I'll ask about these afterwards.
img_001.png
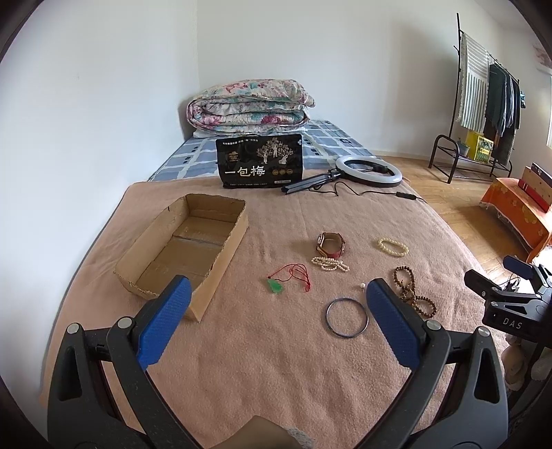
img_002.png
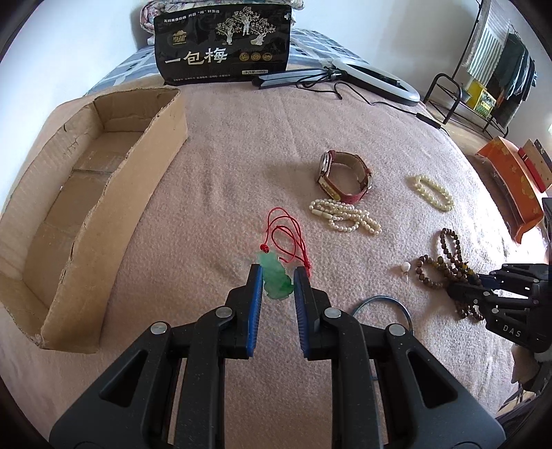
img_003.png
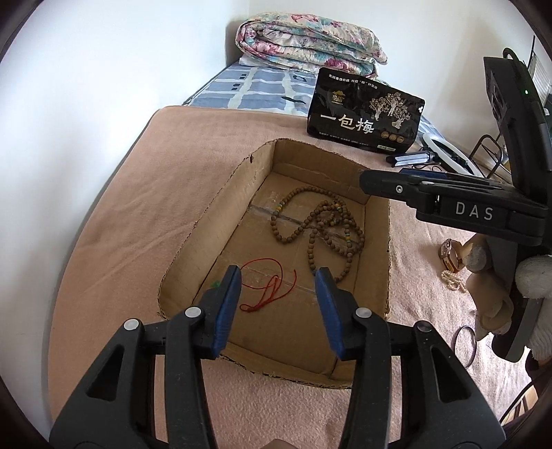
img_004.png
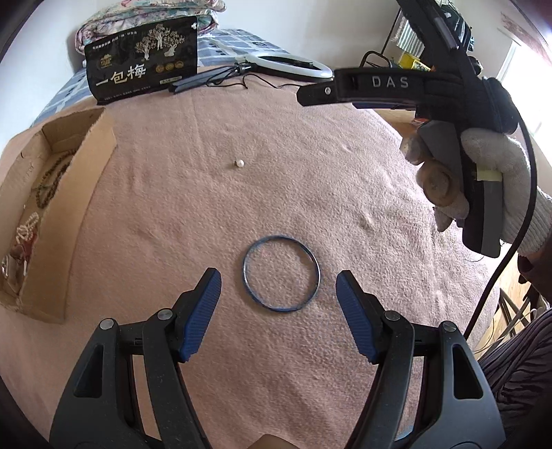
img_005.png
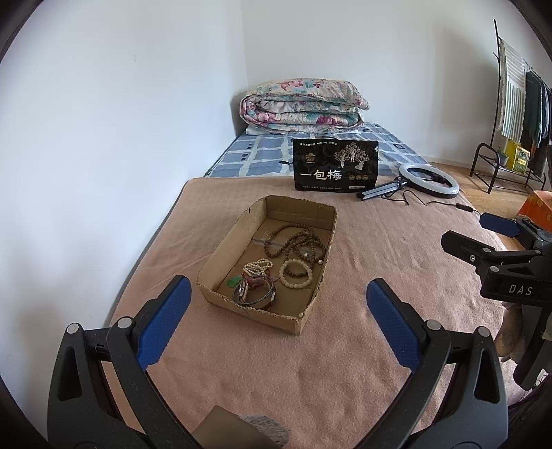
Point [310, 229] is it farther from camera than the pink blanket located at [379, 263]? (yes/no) Yes
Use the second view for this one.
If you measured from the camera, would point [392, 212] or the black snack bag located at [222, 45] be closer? point [392, 212]
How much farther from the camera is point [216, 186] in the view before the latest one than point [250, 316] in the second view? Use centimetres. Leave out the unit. 14.6
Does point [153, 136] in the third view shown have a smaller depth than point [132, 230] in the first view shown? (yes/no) Yes
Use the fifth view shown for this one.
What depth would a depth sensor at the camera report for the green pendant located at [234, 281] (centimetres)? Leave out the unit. 34.8
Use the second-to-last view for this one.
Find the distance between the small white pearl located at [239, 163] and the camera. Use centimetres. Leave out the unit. 24.0
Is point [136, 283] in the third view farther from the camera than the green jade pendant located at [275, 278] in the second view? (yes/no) Yes
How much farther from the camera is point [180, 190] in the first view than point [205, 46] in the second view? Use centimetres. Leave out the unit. 34.5
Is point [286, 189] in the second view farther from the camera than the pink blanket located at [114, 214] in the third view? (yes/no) No
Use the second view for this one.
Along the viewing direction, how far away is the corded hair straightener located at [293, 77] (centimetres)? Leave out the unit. 31.9
